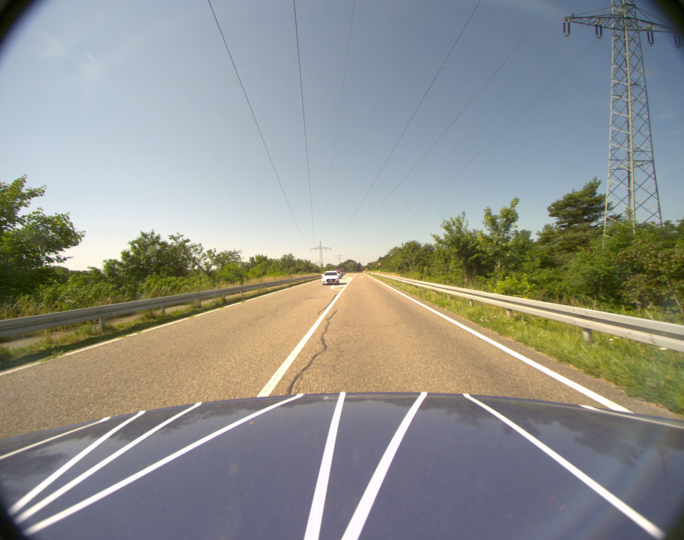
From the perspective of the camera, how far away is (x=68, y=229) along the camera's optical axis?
10.9 meters

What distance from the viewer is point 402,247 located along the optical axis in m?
44.6

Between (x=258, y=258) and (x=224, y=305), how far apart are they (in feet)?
139

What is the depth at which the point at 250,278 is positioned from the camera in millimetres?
31552

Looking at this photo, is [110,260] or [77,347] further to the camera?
[110,260]

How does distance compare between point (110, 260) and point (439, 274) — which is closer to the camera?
point (110, 260)

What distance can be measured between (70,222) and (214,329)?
11511mm

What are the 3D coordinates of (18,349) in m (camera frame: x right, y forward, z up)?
(-8.51, 6.29, -2.00)

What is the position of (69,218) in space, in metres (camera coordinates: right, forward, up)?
(-13.23, 11.62, 2.61)

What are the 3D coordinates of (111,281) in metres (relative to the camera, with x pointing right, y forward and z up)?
(-19.44, 20.17, -0.79)

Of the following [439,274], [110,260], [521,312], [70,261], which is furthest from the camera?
[439,274]

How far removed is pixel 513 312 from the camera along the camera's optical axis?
5528 millimetres

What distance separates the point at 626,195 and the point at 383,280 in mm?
25388

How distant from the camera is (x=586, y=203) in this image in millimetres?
30842

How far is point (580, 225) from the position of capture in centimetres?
3073

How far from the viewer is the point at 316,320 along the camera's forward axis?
8.11 m

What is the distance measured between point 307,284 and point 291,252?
47729 mm

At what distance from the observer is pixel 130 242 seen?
22.9 metres

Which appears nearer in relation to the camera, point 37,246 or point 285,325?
point 285,325

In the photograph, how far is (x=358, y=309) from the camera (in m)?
9.98

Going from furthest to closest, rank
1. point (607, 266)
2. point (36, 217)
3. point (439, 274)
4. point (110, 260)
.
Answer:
1. point (439, 274)
2. point (110, 260)
3. point (607, 266)
4. point (36, 217)

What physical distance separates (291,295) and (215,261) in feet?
78.7

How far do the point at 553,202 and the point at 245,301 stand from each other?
4138 centimetres
